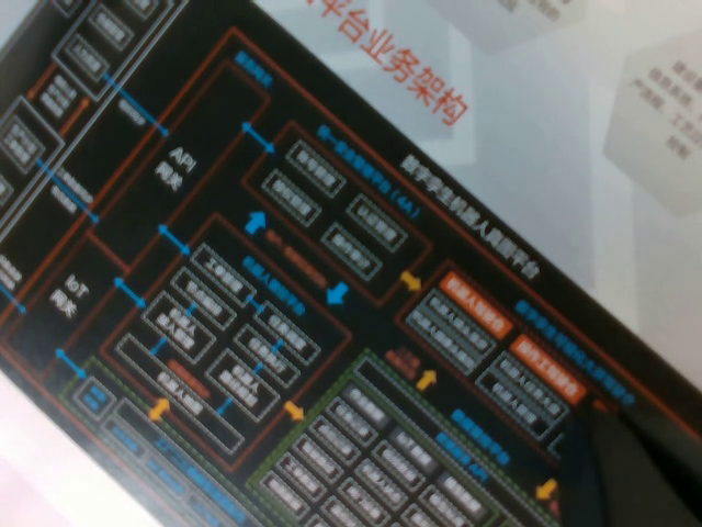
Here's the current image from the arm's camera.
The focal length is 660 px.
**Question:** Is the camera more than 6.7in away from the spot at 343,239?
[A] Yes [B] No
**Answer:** B

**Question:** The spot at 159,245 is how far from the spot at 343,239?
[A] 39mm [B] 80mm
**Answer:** A

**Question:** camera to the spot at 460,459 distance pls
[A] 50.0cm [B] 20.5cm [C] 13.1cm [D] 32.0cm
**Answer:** C

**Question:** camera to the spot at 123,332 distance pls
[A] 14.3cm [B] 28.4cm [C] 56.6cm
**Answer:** A

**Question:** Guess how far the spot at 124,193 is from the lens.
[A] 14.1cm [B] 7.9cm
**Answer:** A

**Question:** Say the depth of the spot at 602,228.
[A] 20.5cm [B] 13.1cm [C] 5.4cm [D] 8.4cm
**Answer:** B

